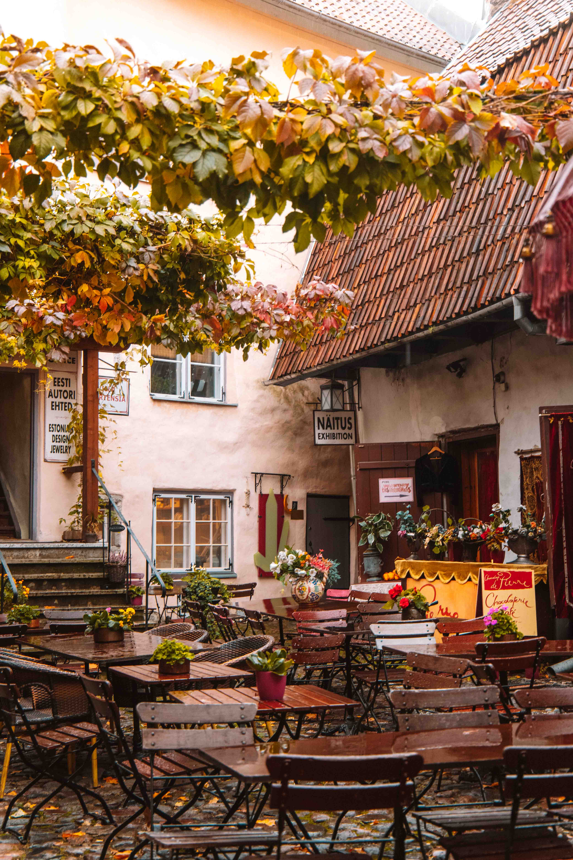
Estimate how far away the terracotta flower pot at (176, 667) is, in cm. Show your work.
Edge pixels: (158, 666), (190, 666)
Real size ≈ 18.8 cm
Apparent size = 190 - 158 = 32 px
Focal length ≈ 900 px
Distance = focal length × real size / apparent size = 900 × 18.8 / 32 = 528.8 cm
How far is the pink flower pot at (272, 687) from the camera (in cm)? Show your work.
Edge pixels: (256, 685), (285, 685)
Real size ≈ 15.6 cm
Apparent size = 285 - 256 = 29 px
Distance = focal length × real size / apparent size = 900 × 15.6 / 29 = 484.1 cm
